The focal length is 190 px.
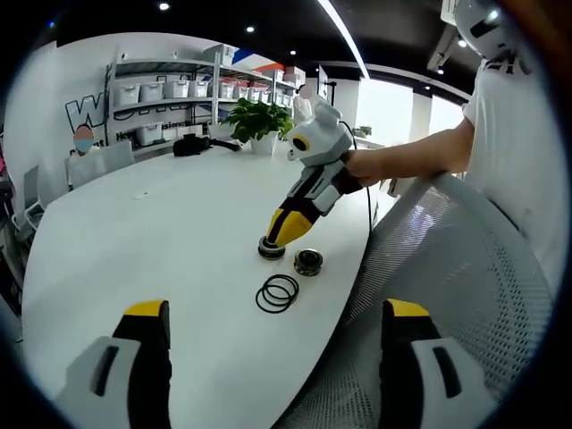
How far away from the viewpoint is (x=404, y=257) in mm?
234

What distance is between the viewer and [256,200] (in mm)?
461

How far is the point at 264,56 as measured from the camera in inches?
124.65

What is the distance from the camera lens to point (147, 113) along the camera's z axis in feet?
6.004

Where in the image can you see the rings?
(276, 293)

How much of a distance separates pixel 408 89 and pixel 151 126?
20.004 ft

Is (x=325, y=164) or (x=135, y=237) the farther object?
(x=135, y=237)

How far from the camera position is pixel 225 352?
0.153 meters

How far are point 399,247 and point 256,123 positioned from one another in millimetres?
828

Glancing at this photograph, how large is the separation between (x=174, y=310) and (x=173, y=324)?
0.84 inches

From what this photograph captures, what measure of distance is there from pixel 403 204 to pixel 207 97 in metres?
2.628

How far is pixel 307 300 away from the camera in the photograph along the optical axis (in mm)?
222

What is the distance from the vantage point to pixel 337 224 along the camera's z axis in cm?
38.6

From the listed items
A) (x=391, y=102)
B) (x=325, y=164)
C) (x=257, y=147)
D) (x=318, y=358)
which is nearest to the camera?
(x=318, y=358)

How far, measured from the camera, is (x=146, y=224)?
1.101 feet

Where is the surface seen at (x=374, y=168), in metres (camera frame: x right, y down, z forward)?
(0.140, -0.075, 0.259)

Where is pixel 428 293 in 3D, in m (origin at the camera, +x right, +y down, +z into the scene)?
(0.161, 0.084, 0.149)

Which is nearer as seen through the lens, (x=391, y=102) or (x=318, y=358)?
(x=318, y=358)
